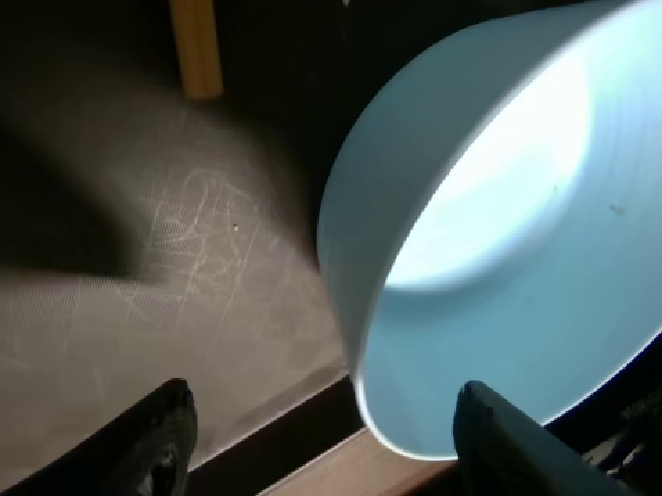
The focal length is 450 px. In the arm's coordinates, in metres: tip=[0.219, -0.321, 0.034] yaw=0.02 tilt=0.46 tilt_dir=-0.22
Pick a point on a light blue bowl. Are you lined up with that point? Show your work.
Light blue bowl: at (572, 114)
Where the gripper would land: (256, 300)
Offset right in the picture ~ 0.095 m
Offset up in the picture ~ 0.044 m
Picture right, in the arm's axes = (cos(yaw), sin(yaw)) = (cos(0.02), sin(0.02)) = (1.000, 0.020)
Picture up, in the arm's axes = (-sin(yaw), cos(yaw)) = (-0.020, 1.000)
Move = offset right * picture right + offset up * picture up = 0.095 * (1.000, 0.020) + 0.044 * (-0.020, 1.000) = (0.094, 0.046) m
Goal = tip + move = (0.219, -0.321) + (0.094, 0.046) = (0.313, -0.275) m
Distance to move = sqrt(0.094**2 + 0.046**2) = 0.105 m
Lined up (within 0.02 m)? 0.105 >= 0.02, so no
